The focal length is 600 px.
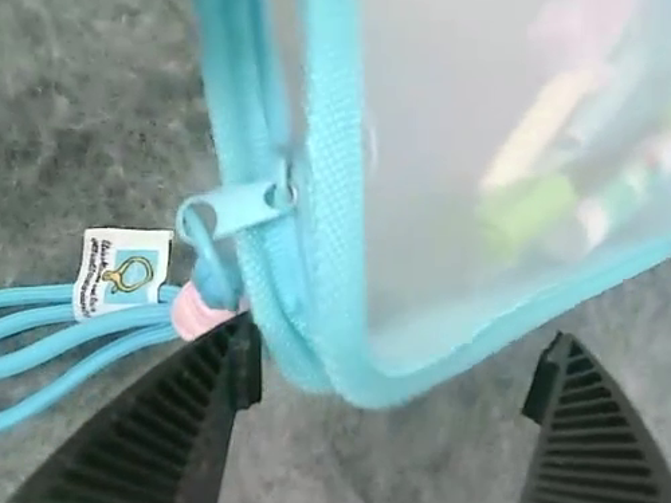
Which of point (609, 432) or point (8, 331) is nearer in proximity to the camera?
point (609, 432)

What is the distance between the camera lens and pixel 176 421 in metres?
0.098

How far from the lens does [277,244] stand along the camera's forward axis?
120mm

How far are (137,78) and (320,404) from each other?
0.127 m

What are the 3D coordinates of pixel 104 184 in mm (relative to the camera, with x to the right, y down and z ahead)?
(-75, -22, 192)

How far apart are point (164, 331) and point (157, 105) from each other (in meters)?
0.074

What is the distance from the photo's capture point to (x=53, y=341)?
0.184 m

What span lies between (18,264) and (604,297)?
0.219m

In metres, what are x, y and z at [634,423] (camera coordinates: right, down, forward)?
(0.047, 0.027, 0.099)

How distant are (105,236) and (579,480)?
15.6 centimetres

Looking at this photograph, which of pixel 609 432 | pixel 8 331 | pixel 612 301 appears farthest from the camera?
pixel 612 301

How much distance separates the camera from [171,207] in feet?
0.654

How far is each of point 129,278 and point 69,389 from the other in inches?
1.52

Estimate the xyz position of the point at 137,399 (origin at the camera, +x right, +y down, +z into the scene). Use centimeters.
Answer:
(-3.3, 2.4, 10.0)

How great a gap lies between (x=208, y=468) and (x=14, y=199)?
5.06 inches

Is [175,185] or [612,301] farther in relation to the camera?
[612,301]

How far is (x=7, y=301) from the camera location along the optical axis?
184mm

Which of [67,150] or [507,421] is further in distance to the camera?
[507,421]

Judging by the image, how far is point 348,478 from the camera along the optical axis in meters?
0.219

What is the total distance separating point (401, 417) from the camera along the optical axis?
0.738 ft

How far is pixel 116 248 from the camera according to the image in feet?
0.635

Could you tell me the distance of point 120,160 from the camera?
0.194 meters

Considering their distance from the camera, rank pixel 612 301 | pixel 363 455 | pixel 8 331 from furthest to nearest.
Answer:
pixel 612 301 > pixel 363 455 > pixel 8 331
